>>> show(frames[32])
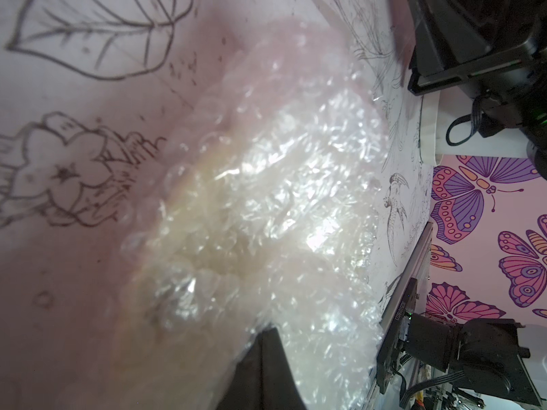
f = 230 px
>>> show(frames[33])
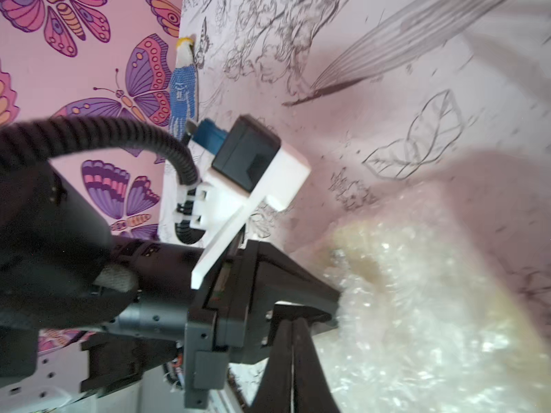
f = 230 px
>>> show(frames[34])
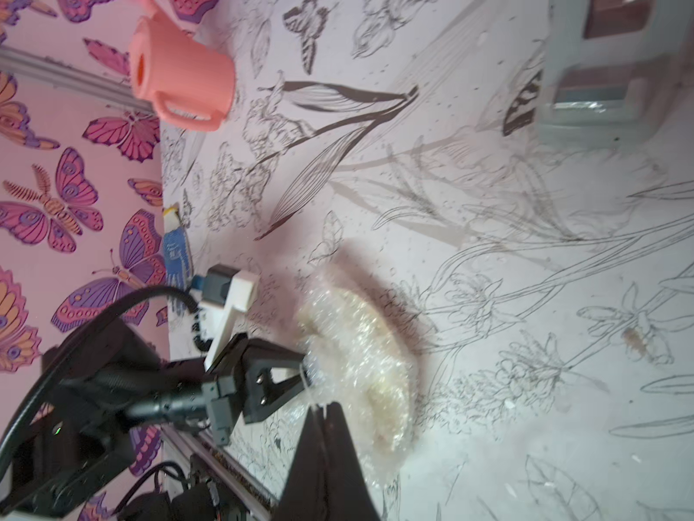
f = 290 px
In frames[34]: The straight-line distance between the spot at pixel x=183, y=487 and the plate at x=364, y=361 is 22.4 inches.
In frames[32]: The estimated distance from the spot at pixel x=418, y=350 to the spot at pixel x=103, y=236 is 17.8 inches.
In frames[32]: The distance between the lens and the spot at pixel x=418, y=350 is 14.4 inches.
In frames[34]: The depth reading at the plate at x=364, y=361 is 10.0 inches.
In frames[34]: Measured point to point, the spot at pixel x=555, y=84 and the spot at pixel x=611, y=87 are 1.2 inches apart.
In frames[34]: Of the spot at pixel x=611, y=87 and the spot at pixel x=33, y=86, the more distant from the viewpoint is the spot at pixel x=33, y=86.
